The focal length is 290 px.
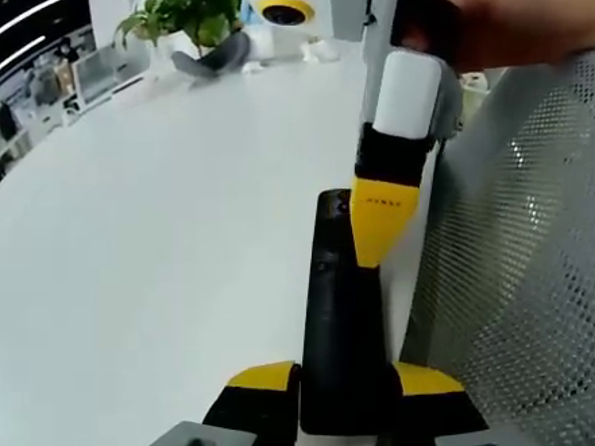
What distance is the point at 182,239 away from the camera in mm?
203

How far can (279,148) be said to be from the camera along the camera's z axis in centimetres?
27.4

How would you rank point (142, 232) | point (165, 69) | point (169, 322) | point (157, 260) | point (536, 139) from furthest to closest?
point (165, 69)
point (142, 232)
point (157, 260)
point (169, 322)
point (536, 139)

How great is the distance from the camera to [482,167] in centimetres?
16.0

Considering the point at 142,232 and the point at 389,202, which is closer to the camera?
the point at 389,202

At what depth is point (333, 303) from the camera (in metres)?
0.13

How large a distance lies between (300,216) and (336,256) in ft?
0.22

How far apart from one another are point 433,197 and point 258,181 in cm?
14.5

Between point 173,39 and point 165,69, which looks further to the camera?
point 165,69

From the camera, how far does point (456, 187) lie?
0.18m

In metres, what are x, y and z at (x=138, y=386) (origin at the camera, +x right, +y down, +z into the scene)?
(-0.096, 0.091, 0.126)

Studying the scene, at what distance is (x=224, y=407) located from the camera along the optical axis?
7.4 centimetres

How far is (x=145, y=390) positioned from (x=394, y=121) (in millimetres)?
181

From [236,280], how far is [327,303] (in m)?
0.06

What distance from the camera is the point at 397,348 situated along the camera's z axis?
125mm

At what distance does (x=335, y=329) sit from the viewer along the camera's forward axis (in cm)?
12.3

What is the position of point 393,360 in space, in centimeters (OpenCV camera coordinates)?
(4.4, 6.7, 12.1)

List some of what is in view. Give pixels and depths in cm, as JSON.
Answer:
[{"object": "remote control", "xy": [336, 313], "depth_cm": 12.9}]
